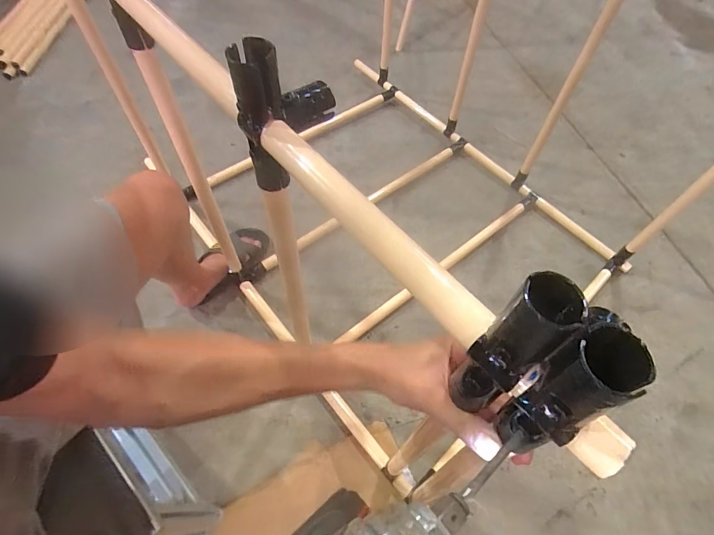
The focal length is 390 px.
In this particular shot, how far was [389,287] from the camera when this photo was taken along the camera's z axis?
3.338 feet

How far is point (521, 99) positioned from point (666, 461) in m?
1.314

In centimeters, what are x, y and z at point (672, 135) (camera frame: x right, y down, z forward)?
(121.6, -51.1, 140.7)

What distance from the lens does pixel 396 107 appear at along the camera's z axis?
135.0 cm

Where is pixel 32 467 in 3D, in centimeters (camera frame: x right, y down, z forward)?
(-30.2, 18.5, 39.6)

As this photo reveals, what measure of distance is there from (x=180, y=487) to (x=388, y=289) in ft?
1.927

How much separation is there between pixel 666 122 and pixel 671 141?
126 millimetres

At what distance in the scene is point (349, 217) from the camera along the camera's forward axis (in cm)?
27.1

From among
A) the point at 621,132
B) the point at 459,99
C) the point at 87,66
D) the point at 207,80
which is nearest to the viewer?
the point at 207,80

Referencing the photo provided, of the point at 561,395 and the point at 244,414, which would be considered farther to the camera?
the point at 244,414

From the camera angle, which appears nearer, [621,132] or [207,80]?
[207,80]

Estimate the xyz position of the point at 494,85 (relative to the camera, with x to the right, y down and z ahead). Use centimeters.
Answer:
(56.9, -75.4, 155.1)

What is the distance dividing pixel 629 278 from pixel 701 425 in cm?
38.2

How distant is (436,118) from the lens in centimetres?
134.4

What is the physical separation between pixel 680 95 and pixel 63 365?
215.2cm

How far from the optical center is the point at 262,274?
100.3 cm

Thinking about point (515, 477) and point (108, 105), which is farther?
point (108, 105)

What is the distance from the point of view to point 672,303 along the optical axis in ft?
3.355

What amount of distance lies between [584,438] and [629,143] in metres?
1.580

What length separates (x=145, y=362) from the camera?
1.087 ft

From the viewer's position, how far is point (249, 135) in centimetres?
33.2

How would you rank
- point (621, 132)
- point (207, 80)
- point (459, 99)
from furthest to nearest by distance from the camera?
point (621, 132), point (459, 99), point (207, 80)

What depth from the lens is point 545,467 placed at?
86.7 centimetres
